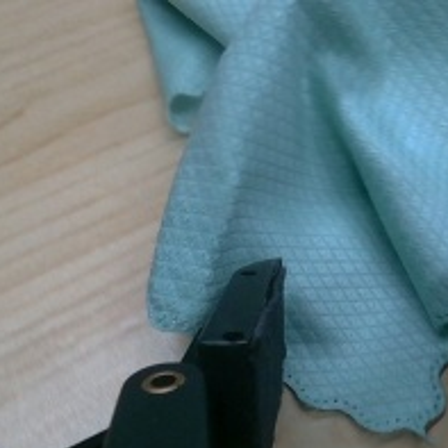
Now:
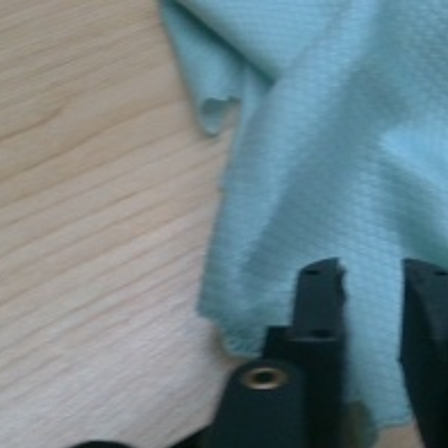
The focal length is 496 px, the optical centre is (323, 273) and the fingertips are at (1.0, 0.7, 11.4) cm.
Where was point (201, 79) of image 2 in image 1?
[173, 73]
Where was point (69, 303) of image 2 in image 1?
[8, 325]
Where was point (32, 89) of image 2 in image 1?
out of view
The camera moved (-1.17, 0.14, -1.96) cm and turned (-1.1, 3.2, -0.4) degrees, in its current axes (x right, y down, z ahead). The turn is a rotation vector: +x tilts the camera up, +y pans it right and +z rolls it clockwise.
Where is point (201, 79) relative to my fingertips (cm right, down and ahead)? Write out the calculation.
Same point in image 1: (173, 73)
Lens distortion: small
Corrected for the turn = (173, 73) rotated by (1.1, -3.2, 0.4) degrees = (142, 57)
Parallax in x = 142 - 201 = -59 px
Pixels from centre = 142 - 323 = -181 px
Depth = (focal length · move right - pixels from centre · move ahead) / parallax = (496 · (-1.17) - (-181) · (-1.96)) / (-59) = (-580.32 - 354.76) / (-59) = -935.08 / (-59) = 15.8 cm
Right of the camera = (x - centre x) · depth / focal length = (201 - 323) · 15.8 / 496 = -3.9 cm
Down from the camera = (y - centre y) · depth / focal length = (79 - 273) · 15.8 / 496 = -6.2 cm
Offset = (right, down, depth) - fingertips = (-3.9, -6.2, 15.8) - (1.0, 0.7, 11.4) = (-4.9, -6.9, 4.4) cm
Would the fingertips close on that exact spot? no
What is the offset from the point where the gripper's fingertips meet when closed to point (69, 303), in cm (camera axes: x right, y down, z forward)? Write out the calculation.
Same point in image 1: (8, 325)
Lens distortion: small
Corrected for the turn = (8, 325) rotated by (1.1, -3.2, 0.4) degrees = (-32, 315)
Parallax in x = -32 - 69 = -101 px
Pixels from centre = -32 - 323 = -355 px
Depth = (focal length · move right - pixels from centre · move ahead) / parallax = (496 · (-1.17) - (-355) · (-1.96)) / (-101) = (-580.32 - 695.8) / (-101) = -1276.12 / (-101) = 12.6 cm
Right of the camera = (x - centre x) · depth / focal length = (69 - 323) · 12.6 / 496 = -6.5 cm
Down from the camera = (y - centre y) · depth / focal length = (303 - 273) · 12.6 / 496 = 0.8 cm
Offset = (right, down, depth) - fingertips = (-6.5, 0.8, 12.6) - (1.0, 0.7, 11.4) = (-7.5, 0.1, 1.2) cm
Would the fingertips close on that exact spot? no
